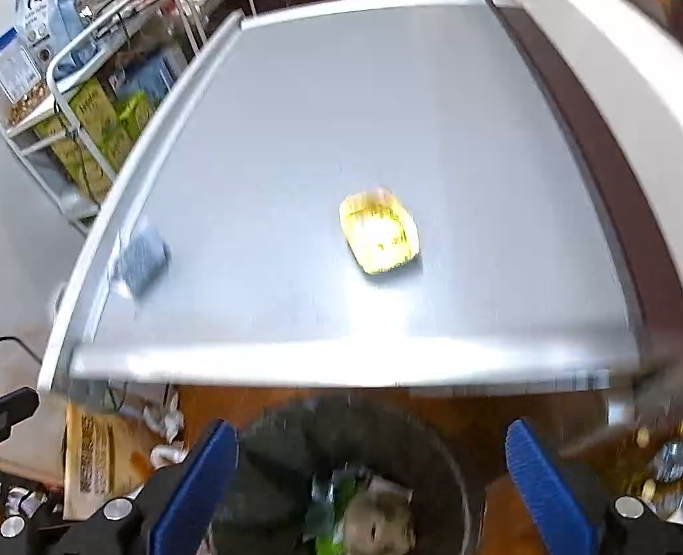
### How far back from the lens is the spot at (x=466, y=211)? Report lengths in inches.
9.8 inches.

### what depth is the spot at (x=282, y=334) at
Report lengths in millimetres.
224 millimetres.

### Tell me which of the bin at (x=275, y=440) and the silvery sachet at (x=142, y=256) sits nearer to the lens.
The silvery sachet.

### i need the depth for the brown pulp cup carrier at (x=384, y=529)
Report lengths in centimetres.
47.6 centimetres.

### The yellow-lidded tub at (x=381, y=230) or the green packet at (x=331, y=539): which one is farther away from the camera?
The green packet.

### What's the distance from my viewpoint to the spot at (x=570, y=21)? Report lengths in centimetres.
18.5 centimetres.

